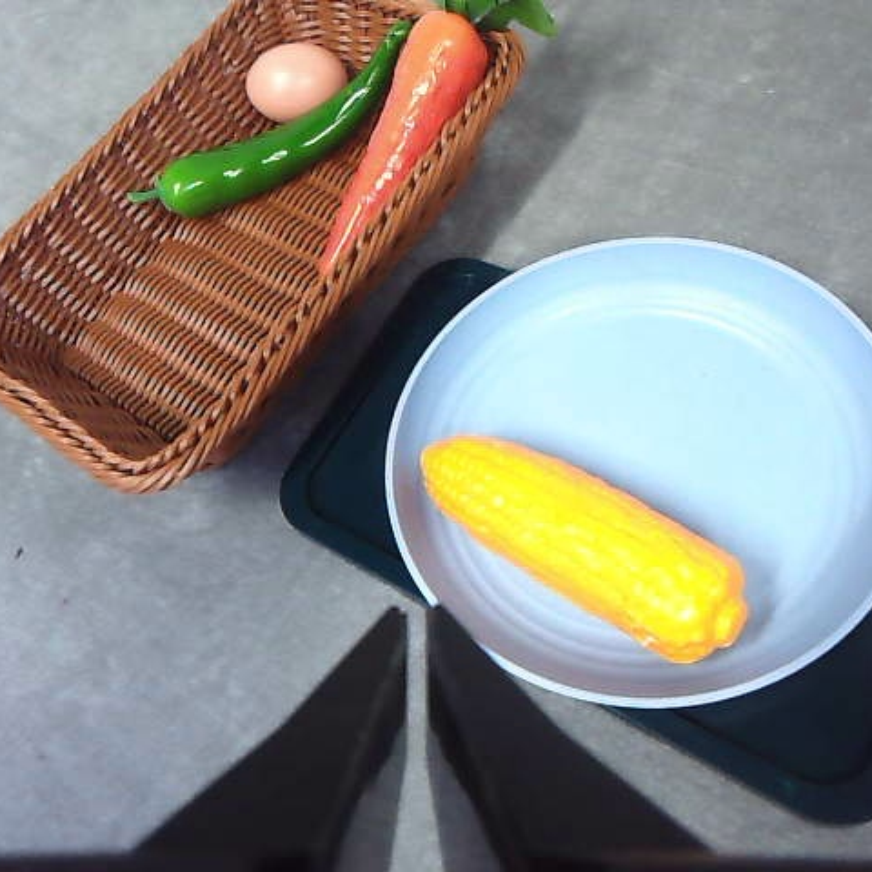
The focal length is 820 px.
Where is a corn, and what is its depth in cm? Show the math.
Pixel: (582, 535)
Opposite edges: (428, 447), (740, 630)
Apparent size = sqrt((740 - 428)**2 + (630 - 447)**2) = 362 px
Physical size ~ 13.3 cm
Depth = focal length * physical size / apparent size = 820 * 13.3 / 362 = 30.1 cm
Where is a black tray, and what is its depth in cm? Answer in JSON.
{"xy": [827, 740], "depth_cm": 27.9}
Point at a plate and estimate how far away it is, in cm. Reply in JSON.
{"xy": [685, 371], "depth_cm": 35.1}
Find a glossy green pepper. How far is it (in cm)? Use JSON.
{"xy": [198, 182], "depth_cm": 43.9}
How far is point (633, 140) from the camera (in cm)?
42.7
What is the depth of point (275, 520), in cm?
37.9
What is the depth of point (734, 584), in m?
0.271
